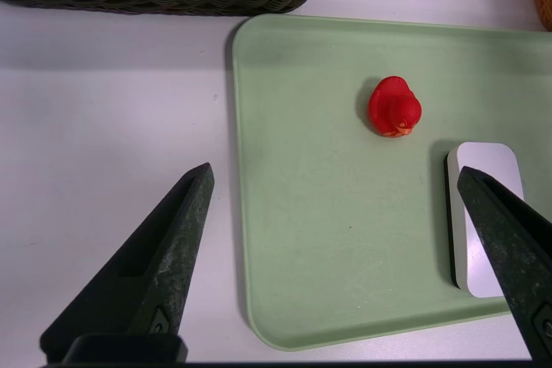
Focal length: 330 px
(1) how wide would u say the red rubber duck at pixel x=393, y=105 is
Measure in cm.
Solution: Roughly 4.0 centimeters.
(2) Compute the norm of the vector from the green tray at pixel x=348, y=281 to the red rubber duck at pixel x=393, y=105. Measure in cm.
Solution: Roughly 14.6 centimeters.
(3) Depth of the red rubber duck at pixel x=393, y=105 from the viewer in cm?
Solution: Roughly 26.1 centimeters.
